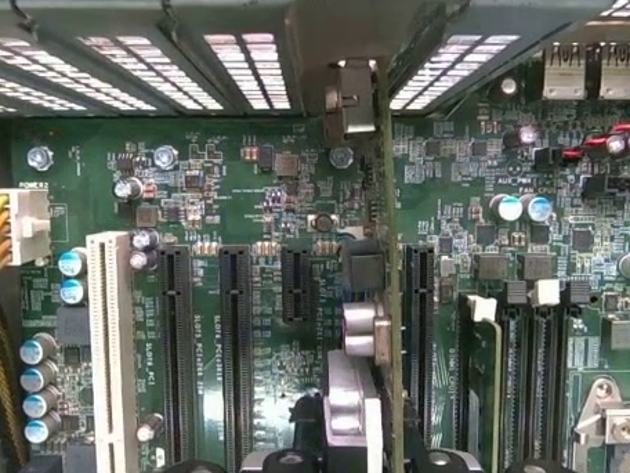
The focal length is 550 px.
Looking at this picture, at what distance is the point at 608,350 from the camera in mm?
189

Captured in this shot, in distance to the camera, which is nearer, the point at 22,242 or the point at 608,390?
the point at 22,242

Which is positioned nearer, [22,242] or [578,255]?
[22,242]

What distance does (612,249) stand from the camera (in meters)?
0.19

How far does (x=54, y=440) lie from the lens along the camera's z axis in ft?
0.62

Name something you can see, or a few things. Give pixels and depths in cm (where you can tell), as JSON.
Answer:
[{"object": "gpu", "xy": [366, 314]}, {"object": "motherboard", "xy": [228, 176], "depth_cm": 18.4}]

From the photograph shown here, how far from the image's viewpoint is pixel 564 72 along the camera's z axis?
0.17 meters

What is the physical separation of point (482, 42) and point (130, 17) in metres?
0.06

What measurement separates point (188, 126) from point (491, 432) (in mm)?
138

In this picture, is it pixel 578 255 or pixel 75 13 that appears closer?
pixel 75 13

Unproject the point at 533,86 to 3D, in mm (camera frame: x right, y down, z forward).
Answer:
(70, -48, 172)

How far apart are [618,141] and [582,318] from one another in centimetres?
6.1

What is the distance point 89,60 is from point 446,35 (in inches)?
2.58

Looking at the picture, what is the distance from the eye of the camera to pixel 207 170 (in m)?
0.18

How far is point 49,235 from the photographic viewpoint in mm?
182

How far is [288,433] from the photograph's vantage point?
191mm

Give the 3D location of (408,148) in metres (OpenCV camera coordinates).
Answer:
(0.032, -0.030, 0.184)

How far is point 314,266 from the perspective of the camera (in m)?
0.19
